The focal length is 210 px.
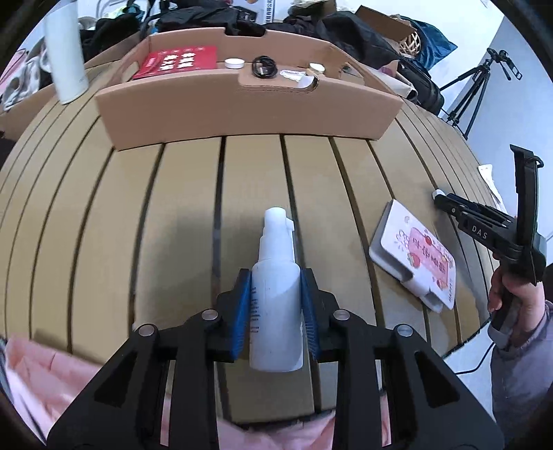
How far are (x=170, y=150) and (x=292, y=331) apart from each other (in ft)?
0.58

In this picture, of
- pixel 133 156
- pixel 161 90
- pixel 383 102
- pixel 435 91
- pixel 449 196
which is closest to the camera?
pixel 161 90

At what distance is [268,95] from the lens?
0.16 meters

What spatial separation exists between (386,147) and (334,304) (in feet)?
0.81

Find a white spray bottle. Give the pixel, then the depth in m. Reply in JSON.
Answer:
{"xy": [276, 294], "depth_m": 0.105}

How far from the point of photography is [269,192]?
0.17 meters

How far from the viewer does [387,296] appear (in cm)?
14.8

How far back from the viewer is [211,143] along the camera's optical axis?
0.18 meters

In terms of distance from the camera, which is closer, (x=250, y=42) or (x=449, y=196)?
(x=449, y=196)

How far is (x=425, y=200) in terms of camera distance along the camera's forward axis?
0.722 ft

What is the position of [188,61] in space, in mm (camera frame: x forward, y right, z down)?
(202, -111, -207)

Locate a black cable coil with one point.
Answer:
(263, 66)

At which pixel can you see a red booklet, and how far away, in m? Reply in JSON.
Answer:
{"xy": [176, 62], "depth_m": 0.198}

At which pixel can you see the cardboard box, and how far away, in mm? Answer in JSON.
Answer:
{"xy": [241, 110], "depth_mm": 168}

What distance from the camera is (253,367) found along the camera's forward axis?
0.09m

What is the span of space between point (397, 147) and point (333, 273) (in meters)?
0.23

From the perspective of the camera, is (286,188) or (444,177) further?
(444,177)

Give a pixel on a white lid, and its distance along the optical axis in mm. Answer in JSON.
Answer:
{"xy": [234, 63], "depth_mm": 256}

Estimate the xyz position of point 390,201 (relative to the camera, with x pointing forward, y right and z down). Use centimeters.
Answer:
(19.5, 11.9, -1.9)

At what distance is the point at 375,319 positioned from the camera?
138mm

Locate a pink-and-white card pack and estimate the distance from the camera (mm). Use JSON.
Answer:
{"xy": [414, 256], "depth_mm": 147}

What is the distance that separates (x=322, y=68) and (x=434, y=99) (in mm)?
401

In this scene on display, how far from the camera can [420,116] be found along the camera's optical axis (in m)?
0.38
